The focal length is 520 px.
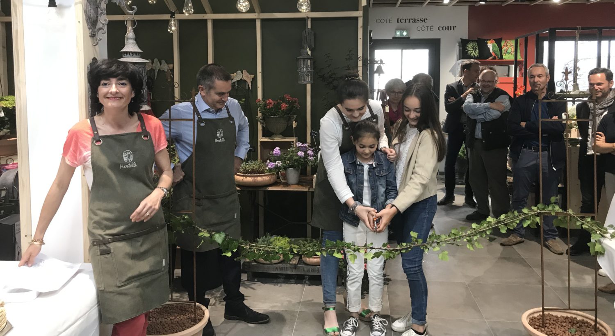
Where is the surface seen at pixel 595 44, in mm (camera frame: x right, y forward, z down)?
(3825, 6879, -1639)

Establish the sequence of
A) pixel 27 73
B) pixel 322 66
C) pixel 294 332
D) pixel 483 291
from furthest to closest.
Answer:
1. pixel 322 66
2. pixel 483 291
3. pixel 294 332
4. pixel 27 73

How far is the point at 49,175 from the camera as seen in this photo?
2.36 meters

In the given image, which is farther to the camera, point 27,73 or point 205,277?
point 205,277

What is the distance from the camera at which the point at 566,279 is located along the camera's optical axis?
4152 mm

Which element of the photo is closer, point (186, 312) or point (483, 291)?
point (186, 312)

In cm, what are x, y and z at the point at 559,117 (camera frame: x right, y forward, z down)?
(225, 462, -45)

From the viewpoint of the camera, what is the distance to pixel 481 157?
544 cm

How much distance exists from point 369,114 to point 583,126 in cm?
253

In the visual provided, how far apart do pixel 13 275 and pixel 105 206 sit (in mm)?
454

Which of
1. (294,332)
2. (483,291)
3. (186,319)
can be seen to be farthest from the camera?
(483,291)

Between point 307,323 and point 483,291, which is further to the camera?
point 483,291

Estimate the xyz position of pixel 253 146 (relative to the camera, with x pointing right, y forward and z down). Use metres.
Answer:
(-0.51, 4.86, -0.21)

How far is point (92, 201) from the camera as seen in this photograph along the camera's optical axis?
6.74 ft

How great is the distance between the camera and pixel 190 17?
472 cm

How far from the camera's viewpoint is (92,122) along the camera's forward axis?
205cm

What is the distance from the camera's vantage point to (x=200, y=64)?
485cm

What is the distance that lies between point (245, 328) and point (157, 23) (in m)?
2.99

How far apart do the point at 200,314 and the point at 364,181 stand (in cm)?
115

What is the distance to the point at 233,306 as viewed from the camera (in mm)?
3340

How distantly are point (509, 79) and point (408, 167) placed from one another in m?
7.52

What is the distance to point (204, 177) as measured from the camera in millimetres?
3033

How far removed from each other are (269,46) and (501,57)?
6055mm
